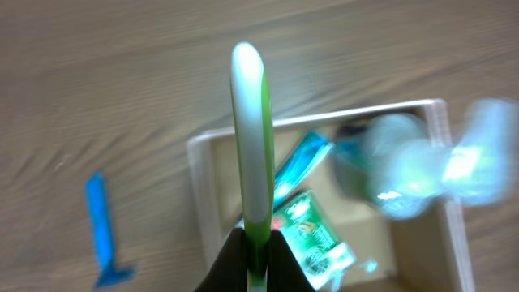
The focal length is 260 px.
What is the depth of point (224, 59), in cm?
30.1
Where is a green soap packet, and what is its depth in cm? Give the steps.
Position in the image: (323, 254)
Opposite edges: (287, 202), (336, 274)
Size in pixels = √((336 - 287)² + (274 - 202)²) = 87 px
Real size ≈ 8.8 cm
Distance = focal length · real size / size in pixels = 260 · 8.8 / 87 = 26.3 cm
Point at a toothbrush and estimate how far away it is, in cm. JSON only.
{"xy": [249, 85], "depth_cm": 6.6}
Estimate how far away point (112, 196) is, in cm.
28.8
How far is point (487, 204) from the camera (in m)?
0.310
